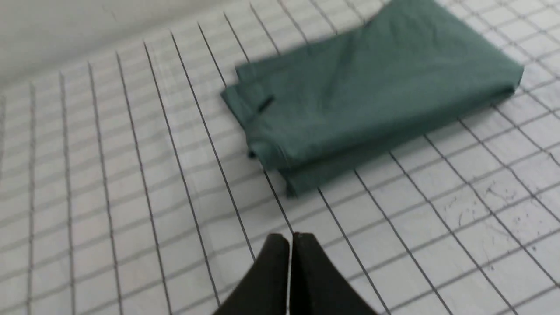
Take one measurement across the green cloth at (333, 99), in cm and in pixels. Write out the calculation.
Actual size ≈ 32.0 cm
Opposite edges: (246, 141), (477, 33)
Size in the image = √((477 - 246)² + (141 - 33)²) = 255 px
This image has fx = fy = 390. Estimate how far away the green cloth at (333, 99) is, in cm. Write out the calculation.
Depth = focal length × actual size / size in the image = 390 × 32.0 / 255 = 48.9 cm
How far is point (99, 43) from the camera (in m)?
0.675
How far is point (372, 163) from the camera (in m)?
0.461
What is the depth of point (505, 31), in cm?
57.5
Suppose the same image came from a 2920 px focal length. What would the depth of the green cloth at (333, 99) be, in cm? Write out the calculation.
Depth = focal length × actual size / size in the image = 2920 × 32.0 / 255 = 366.4 cm
